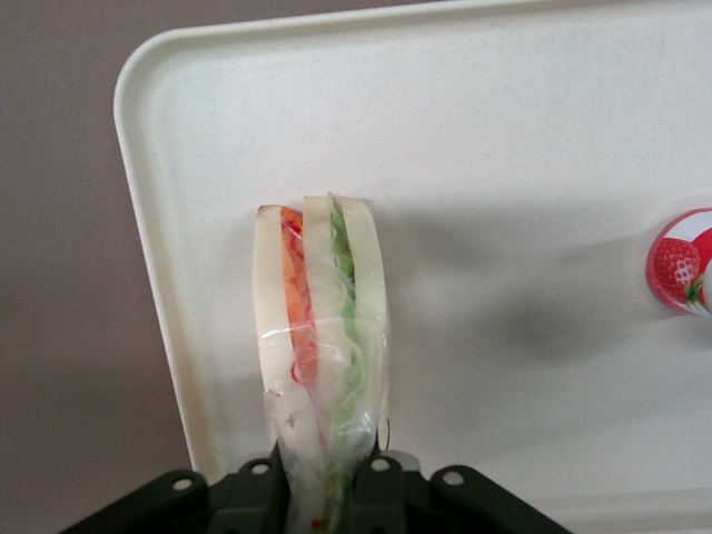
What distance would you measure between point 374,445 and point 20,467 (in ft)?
0.741

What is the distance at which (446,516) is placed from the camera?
0.100 metres

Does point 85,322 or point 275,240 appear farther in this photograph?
point 85,322

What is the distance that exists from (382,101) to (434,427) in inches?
6.36

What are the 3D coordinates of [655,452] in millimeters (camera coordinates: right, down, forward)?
(157, 95, 227)

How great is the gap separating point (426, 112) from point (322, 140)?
0.047 m

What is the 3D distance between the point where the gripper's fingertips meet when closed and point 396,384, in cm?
6.2

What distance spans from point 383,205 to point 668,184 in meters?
0.128

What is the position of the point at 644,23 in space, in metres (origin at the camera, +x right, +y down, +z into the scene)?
(0.117, -0.103, 0.177)

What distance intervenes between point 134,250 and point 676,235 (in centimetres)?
24.9

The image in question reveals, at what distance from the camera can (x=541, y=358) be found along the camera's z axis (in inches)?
8.43

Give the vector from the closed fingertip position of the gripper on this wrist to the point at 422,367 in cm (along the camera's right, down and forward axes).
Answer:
(4.3, -0.5, 5.2)

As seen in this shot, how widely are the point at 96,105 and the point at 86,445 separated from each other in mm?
175

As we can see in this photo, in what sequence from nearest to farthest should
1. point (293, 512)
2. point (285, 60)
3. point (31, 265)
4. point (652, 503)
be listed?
point (293, 512) → point (285, 60) → point (31, 265) → point (652, 503)

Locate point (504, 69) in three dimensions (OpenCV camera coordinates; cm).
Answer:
(6.1, -8.6, 18.1)

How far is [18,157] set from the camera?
19.4 centimetres

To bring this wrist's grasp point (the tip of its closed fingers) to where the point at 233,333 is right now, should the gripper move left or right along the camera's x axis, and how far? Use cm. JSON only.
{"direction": "left", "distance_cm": 5.0}

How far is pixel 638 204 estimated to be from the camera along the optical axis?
0.639 ft

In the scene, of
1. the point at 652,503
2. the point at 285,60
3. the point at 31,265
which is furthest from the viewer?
the point at 652,503

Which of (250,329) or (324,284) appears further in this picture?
(250,329)

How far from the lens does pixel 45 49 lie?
0.601 feet

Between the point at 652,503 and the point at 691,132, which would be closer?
the point at 691,132

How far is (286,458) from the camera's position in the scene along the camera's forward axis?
124 mm

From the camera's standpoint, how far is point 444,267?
0.665ft

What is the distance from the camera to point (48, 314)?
21.3 cm

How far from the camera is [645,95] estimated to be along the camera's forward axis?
0.601 feet

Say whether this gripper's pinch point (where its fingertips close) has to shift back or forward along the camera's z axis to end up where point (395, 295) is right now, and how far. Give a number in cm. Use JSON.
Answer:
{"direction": "forward", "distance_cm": 4.2}
